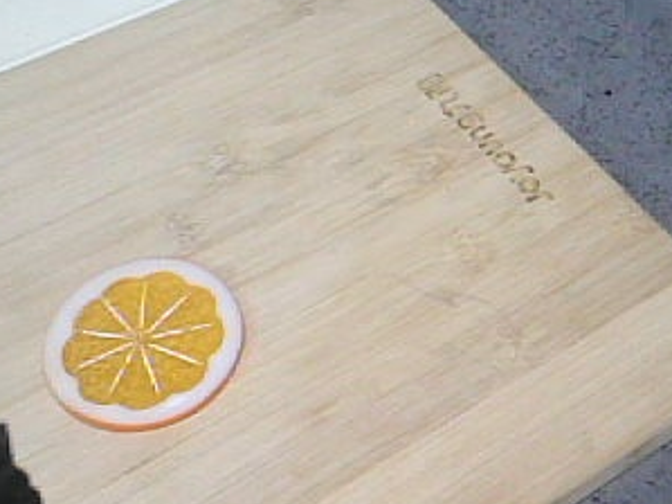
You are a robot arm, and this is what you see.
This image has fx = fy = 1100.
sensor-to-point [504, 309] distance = 33.4 cm
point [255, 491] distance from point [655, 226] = 15.0 cm
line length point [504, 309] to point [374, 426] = 5.6 cm
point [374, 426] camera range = 31.5 cm
